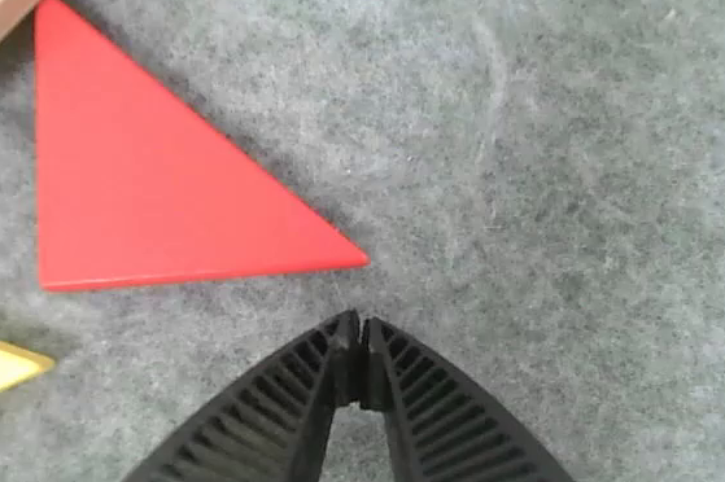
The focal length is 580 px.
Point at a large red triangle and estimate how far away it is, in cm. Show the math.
Location: (147, 185)
Endpoints: (72, 290), (209, 125)
Apparent size = sqrt((209 - 72)^2 + (290 - 125)^2) = 214 px
Physical size: about 4.4 cm
Depth = focal length * physical size / apparent size = 580 * 4.4 / 214 = 11.9 cm
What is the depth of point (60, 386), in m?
0.127
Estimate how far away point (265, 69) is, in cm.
14.1
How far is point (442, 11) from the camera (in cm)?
14.8
